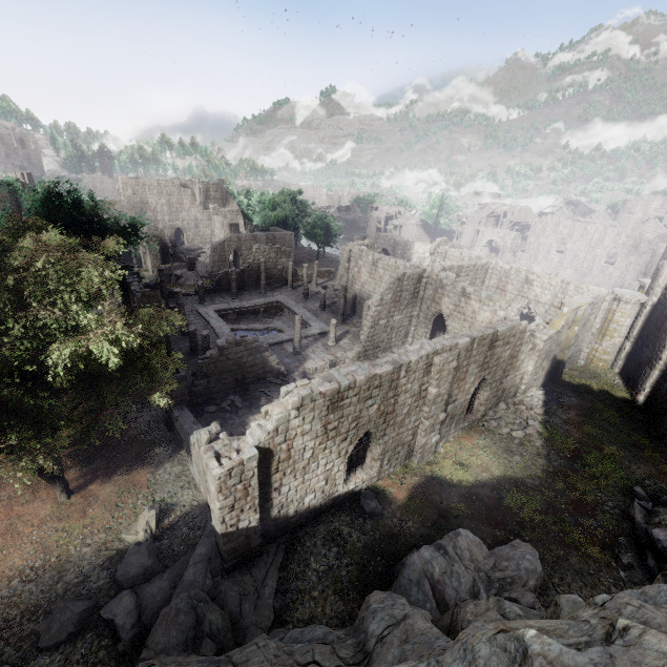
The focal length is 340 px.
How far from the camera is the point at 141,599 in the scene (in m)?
11.2

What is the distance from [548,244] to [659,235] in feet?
52.7

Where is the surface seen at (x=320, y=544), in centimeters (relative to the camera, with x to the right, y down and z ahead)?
(-50, 836, 1329)

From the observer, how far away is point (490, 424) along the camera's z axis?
20.1m

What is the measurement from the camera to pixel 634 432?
19.9 metres

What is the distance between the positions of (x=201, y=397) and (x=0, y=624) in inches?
435

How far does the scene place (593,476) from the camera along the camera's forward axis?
16.7m

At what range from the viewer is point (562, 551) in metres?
13.1

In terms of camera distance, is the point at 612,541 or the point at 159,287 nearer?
the point at 612,541

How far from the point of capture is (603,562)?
12864 mm

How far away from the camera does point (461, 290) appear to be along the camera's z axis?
24.7 meters

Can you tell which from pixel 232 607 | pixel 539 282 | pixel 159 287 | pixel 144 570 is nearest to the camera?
pixel 232 607

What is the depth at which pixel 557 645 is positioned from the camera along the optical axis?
4.27 meters

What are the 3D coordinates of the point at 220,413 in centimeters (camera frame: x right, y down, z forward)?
(-664, 467, 1965)

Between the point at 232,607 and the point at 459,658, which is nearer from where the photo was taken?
the point at 459,658

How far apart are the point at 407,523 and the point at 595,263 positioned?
64.0 meters

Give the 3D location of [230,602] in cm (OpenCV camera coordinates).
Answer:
(-333, 871, 1086)

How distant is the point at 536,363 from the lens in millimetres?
21191

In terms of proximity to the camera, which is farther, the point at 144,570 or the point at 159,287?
the point at 159,287

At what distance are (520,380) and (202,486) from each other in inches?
766

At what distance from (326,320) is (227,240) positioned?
79.5 feet

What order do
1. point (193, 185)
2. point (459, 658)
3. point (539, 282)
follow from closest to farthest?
point (459, 658) → point (539, 282) → point (193, 185)

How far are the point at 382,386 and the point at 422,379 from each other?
2.49 meters
